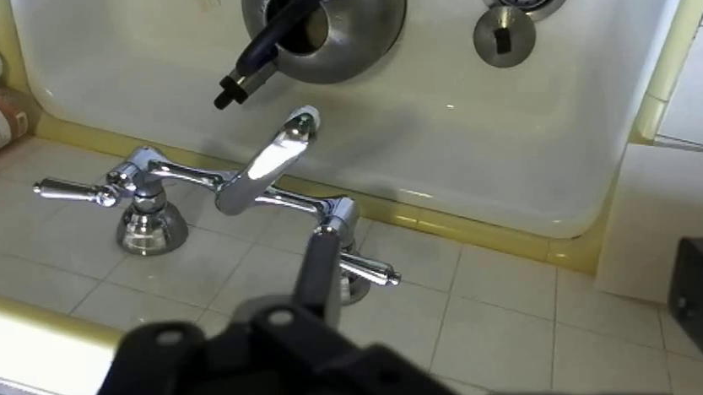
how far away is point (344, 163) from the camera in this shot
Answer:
roughly 754 mm
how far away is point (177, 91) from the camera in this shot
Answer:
roughly 850 mm
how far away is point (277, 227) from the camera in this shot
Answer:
roughly 710 mm
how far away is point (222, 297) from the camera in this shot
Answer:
roughly 613 mm
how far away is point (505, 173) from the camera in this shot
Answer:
roughly 751 mm
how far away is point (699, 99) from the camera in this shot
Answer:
roughly 593 mm
